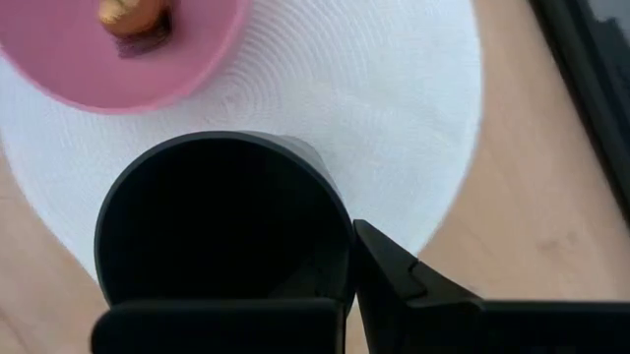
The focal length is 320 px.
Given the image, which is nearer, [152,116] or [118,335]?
[118,335]

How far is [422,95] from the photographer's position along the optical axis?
205mm

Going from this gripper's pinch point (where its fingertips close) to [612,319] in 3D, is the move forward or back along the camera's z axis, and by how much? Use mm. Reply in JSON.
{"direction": "back", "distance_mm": 75}

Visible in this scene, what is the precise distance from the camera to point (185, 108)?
0.720 feet

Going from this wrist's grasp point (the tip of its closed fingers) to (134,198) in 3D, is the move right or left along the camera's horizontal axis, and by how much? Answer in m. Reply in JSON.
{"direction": "left", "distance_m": 0.073}

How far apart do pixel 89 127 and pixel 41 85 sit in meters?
0.057

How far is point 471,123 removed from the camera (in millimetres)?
204

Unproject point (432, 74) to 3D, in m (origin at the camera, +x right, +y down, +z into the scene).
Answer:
(0.074, -0.067, 0.202)

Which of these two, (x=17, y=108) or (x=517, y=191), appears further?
(x=17, y=108)

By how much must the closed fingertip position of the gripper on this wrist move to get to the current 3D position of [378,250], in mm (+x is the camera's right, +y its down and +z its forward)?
(5, -1, -30)

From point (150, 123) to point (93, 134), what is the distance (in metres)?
0.045

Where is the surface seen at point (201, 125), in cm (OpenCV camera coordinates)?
(-8.1, -3.7, 22.1)

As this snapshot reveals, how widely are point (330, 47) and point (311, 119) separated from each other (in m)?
0.048

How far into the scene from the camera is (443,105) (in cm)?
20.4

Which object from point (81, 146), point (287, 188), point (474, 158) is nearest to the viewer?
point (287, 188)

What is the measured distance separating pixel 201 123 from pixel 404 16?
0.152 metres

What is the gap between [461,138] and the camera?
20.6cm

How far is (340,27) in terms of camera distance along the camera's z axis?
0.204 m

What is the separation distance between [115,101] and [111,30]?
6.3cm

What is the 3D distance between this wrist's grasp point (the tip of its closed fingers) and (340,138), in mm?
114

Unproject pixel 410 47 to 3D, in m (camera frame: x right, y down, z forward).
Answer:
(0.060, -0.084, 0.202)

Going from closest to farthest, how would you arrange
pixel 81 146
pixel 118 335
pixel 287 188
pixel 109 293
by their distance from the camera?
1. pixel 118 335
2. pixel 109 293
3. pixel 287 188
4. pixel 81 146

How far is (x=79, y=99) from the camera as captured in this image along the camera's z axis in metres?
0.173

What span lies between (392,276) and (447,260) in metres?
0.176

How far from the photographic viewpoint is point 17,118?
0.790 ft

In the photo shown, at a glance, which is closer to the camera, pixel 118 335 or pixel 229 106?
pixel 118 335

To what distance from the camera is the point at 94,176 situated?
0.234m
